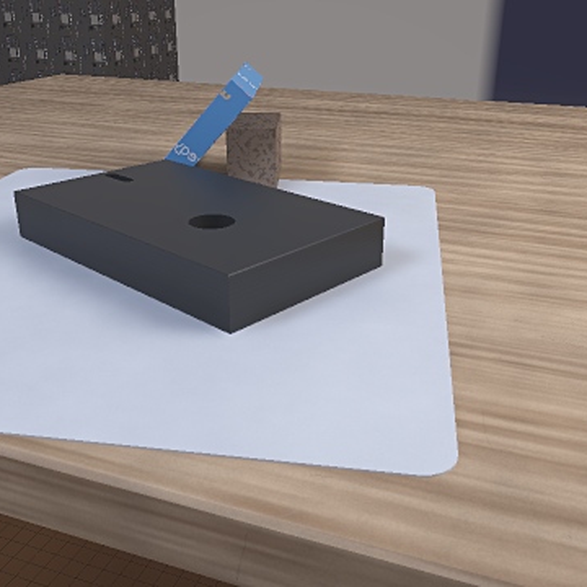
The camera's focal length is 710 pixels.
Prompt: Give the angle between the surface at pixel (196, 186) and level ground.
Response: approx. 0 degrees

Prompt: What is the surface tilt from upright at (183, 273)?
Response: approx. 0 degrees

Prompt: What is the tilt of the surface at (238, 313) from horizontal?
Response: approx. 90 degrees

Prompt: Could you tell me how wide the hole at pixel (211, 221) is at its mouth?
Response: approx. 2 cm

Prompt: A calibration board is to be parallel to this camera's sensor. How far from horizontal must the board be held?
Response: approx. 66 degrees

